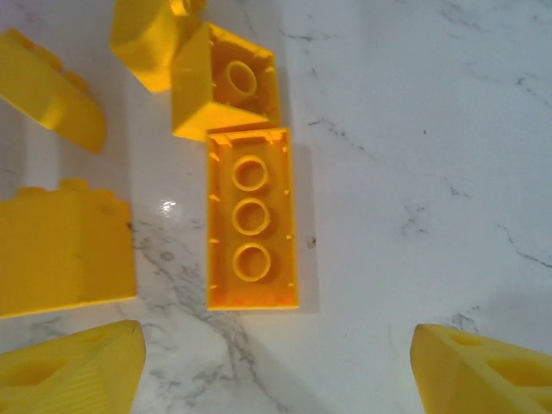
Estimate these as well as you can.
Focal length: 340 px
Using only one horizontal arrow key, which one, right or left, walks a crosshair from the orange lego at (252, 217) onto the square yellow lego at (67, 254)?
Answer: left
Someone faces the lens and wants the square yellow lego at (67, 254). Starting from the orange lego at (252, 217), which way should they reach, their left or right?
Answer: right
